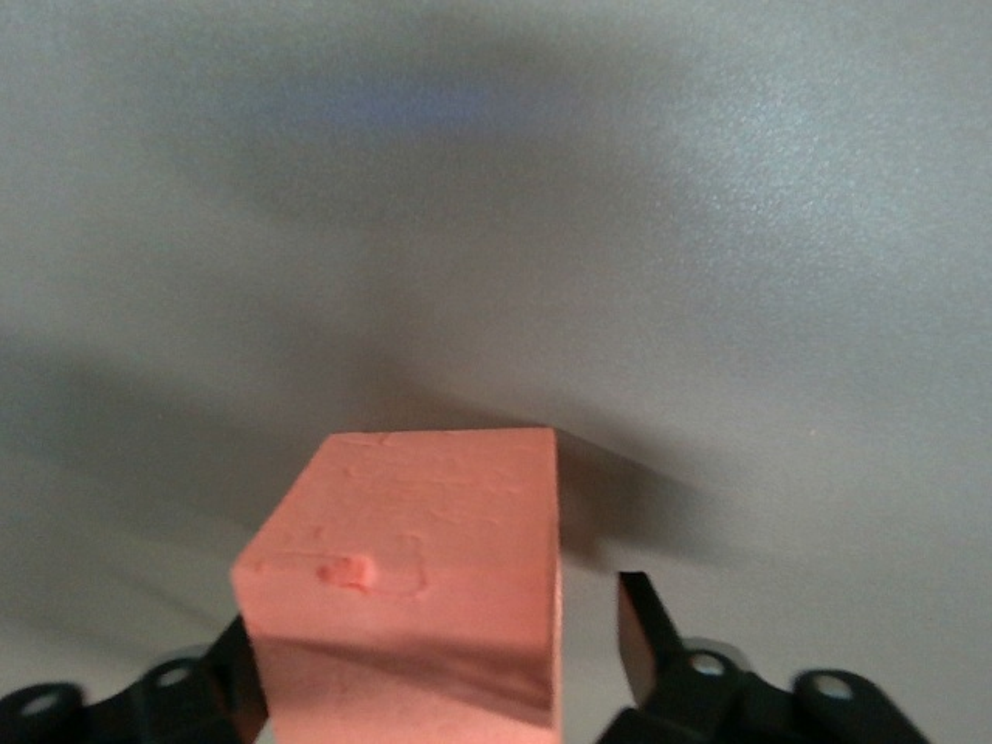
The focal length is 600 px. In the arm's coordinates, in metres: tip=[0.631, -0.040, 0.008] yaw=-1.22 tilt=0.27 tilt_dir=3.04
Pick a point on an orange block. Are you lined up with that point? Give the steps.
Orange block: pixel (397, 588)
Where the gripper would land: (465, 571)
Offset right in the picture: about 0.000 m
Offset up in the picture: about 0.043 m, after correcting for the viewing angle (in raw pixels, the point is below the landing spot)
Picture right, in the arm's axes = (cos(yaw), sin(yaw)) = (cos(-1.22), sin(-1.22)) = (0.344, -0.939)
Picture up, in the arm's axes = (-sin(yaw), cos(yaw)) = (0.939, 0.344)
Move = offset right * picture right + offset up * picture up = 0.000 * (0.344, -0.939) + 0.043 * (0.939, 0.344) = (0.040, 0.015) m
New position = tip + move = (0.631, -0.040) + (0.040, 0.015) = (0.671, -0.025) m
Distance to move = sqrt(0.040^2 + 0.015^2) = 0.043 m
Lined up (within 0.02 m)? 0.043 >= 0.02, so no
